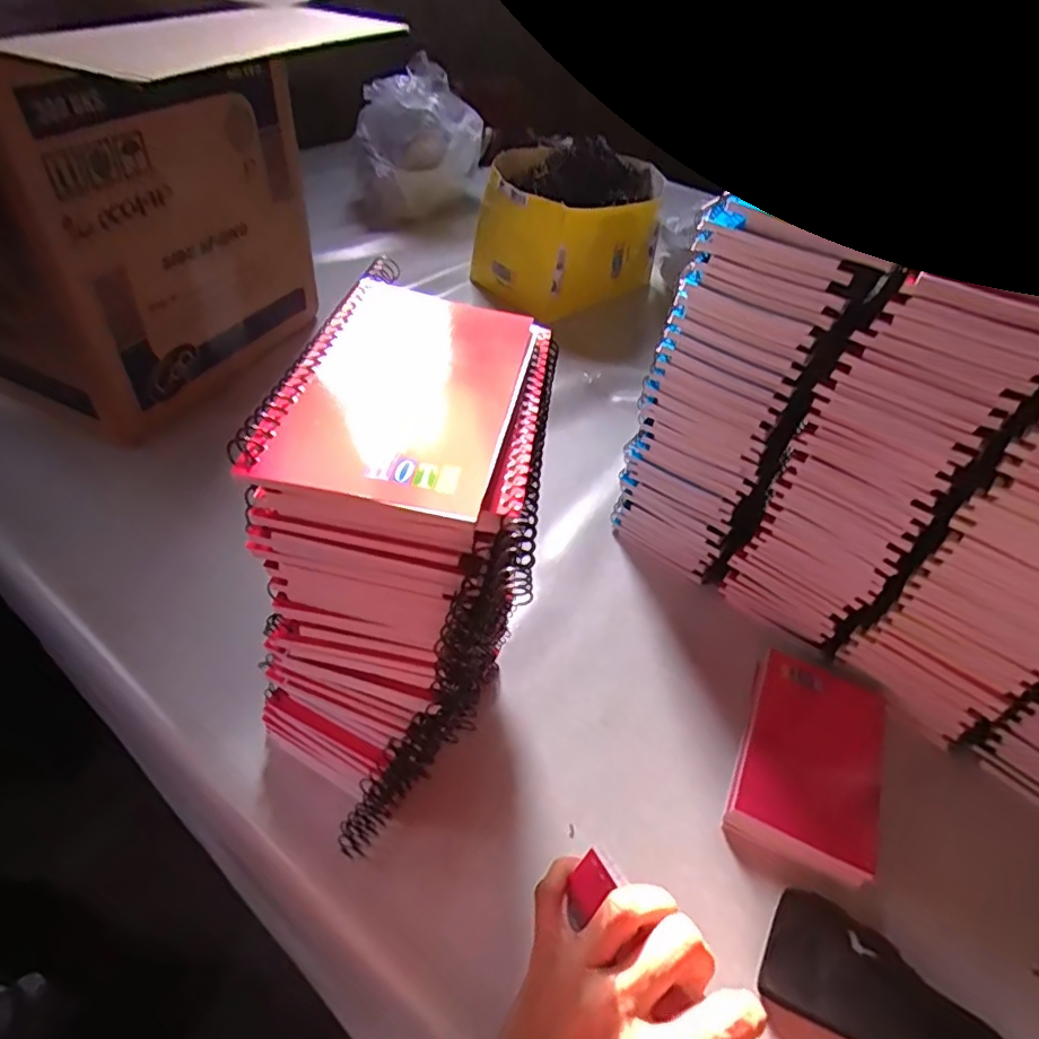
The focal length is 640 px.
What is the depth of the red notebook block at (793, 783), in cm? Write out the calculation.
Edges: (842, 677), (795, 862)
Actual size ~ 12.6 cm
Size in the image = sqrt((842 - 795)**2 + (862 - 677)**2) = 191 px
Distance = focal length * actual size / size in the image = 640 * 12.6 / 191 = 42.2 cm
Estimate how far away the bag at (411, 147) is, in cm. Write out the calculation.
Edges: (419, 50), (419, 219)
Actual size ~ 25.6 cm
Size in the image = 219 - 50 = 169 px
Distance = focal length * actual size / size in the image = 640 * 25.6 / 169 = 96.9 cm
